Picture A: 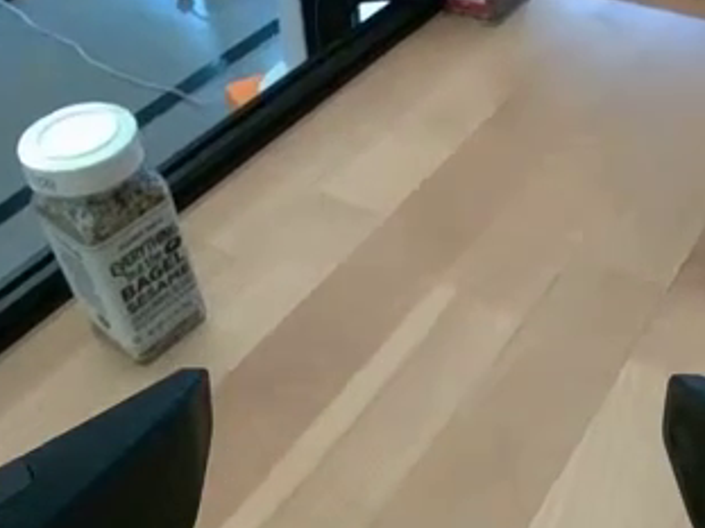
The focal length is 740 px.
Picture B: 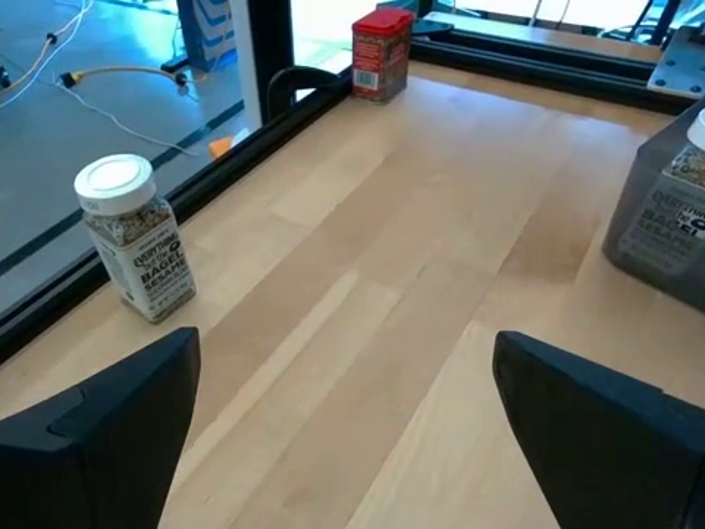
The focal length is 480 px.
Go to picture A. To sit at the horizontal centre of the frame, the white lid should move right.
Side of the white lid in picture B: left.
